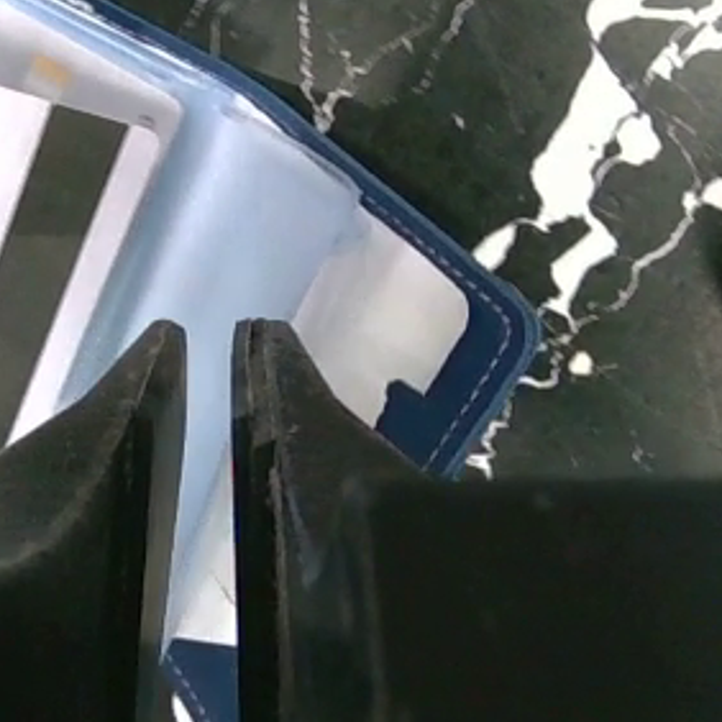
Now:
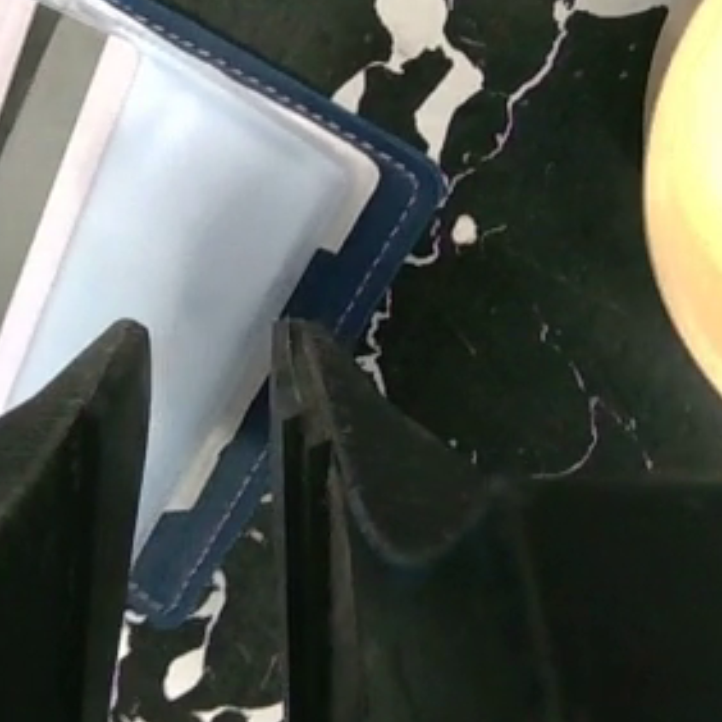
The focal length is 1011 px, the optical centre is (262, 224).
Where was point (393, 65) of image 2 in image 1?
[540, 223]
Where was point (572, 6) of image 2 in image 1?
[699, 198]
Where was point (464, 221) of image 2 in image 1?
[582, 356]
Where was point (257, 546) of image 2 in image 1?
hidden
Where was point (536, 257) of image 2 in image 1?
[640, 393]
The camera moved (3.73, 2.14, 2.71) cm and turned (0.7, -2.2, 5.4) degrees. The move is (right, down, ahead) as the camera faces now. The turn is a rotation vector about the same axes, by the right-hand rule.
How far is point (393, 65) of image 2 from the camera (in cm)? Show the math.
Match in image 1: (540, 223)
Lens distortion: small
Corrected for the turn = (540, 223) rotated by (-0.7, 2.2, -5.4) degrees = (581, 207)
Shift in x = 581 - 393 = 188 px
Pixels from centre = 581 - 262 = 319 px
Depth = (focal length * move right - pixels from centre * move ahead) / shift = (1011 * 3.73 - 319 * 2.71) / 188 = (3771.03 - 864.49) / 188 = 2906.54 / 188 = 15.5 cm
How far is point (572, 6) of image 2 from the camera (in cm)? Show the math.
Match in image 1: (699, 198)
Lens distortion: small
Corrected for the turn = (699, 198) rotated by (-0.7, 2.2, -5.4) degrees = (742, 166)
Shift in x = 742 - 572 = 170 px
Pixels from centre = 742 - 262 = 480 px
Depth = (focal length * move right - pixels from centre * move ahead) / shift = (1011 * 3.73 - 480 * 2.71) / 170 = (3771.03 - 1300.8) / 170 = 2470.23 / 170 = 14.5 cm
